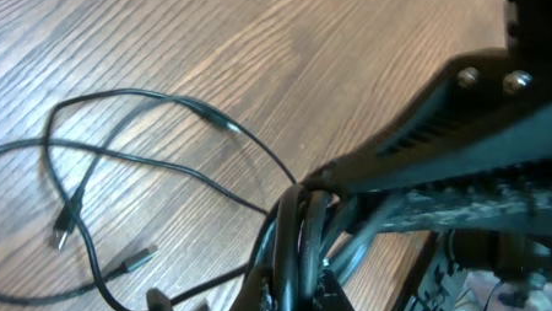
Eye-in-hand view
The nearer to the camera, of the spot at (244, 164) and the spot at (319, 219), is the spot at (319, 219).
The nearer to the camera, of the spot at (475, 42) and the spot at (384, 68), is the spot at (384, 68).
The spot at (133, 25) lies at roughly 38 centimeters from the camera.
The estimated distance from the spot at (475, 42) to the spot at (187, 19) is 50 centimeters.
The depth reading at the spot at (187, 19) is 41 centimeters.
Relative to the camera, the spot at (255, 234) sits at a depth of 42 centimeters.
